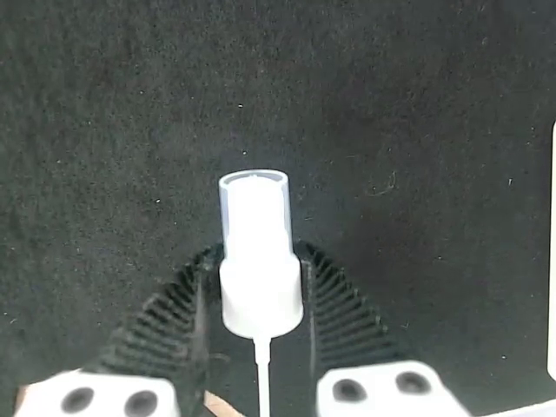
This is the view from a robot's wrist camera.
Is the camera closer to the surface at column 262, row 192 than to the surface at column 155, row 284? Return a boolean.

True

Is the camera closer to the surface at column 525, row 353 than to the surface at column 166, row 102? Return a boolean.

False

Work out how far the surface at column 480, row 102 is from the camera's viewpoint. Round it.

19 cm from the camera.

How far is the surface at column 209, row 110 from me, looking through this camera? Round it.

Maybe 18 cm.

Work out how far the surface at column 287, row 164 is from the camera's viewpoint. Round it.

That's 19 cm.

